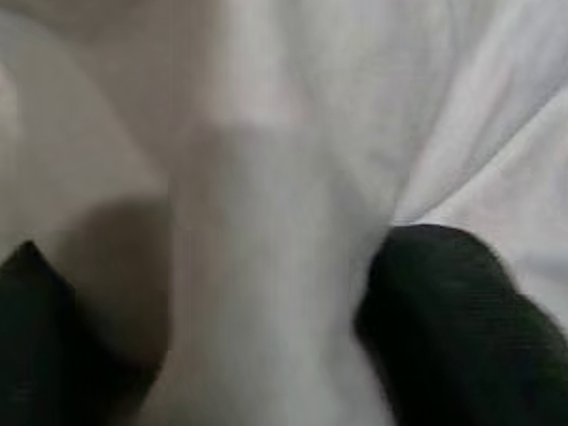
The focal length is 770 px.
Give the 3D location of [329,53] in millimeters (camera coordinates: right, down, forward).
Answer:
(4, -16, 75)

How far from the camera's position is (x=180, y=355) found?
6.2 cm

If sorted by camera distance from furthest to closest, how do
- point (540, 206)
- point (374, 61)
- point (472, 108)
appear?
point (540, 206), point (472, 108), point (374, 61)

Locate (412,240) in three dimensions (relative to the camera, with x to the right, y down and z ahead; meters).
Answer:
(0.012, 0.003, 0.075)

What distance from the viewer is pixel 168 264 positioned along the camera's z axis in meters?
0.07

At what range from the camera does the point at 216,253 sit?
60 mm

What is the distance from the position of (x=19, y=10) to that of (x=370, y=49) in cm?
3.8

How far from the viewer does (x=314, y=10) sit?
76mm

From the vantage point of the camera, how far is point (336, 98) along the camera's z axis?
7.5cm

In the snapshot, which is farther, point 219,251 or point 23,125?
point 23,125

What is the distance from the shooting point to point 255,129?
6.2cm

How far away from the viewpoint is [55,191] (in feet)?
0.25

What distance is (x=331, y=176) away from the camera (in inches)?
2.66

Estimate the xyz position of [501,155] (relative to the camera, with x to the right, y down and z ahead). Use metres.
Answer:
(0.034, -0.009, 0.126)

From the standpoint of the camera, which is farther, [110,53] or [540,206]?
[540,206]

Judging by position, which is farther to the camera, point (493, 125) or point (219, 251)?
point (493, 125)

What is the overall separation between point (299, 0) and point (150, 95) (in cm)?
1.7

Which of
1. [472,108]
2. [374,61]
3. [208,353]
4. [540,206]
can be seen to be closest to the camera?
[208,353]

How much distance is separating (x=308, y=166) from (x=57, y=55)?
33 mm

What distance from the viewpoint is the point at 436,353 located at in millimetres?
68

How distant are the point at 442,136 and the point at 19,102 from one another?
5.2 centimetres

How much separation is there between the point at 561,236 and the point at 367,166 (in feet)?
0.21
